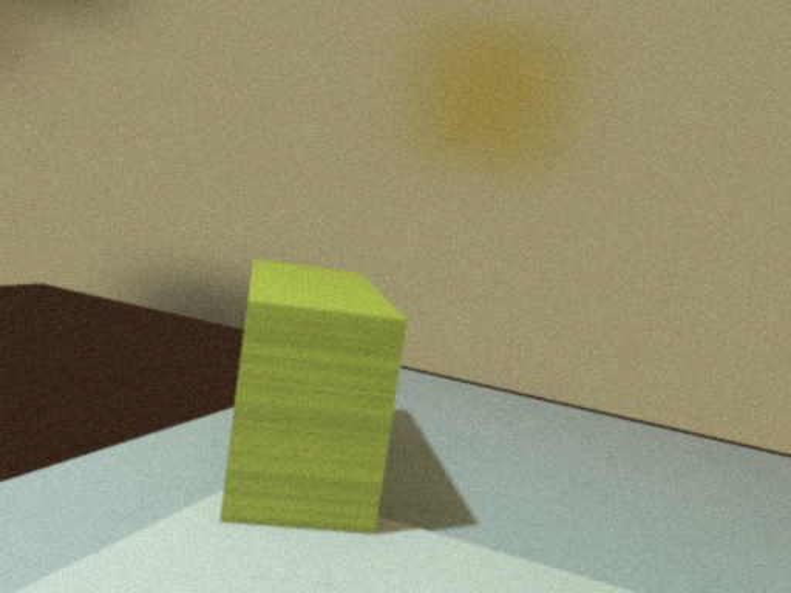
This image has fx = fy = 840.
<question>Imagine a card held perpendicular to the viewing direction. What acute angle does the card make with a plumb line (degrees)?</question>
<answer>7°</answer>
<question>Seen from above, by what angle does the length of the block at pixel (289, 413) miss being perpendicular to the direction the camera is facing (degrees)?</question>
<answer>81°</answer>
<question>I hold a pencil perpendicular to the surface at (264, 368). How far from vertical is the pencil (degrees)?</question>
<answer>90°</answer>
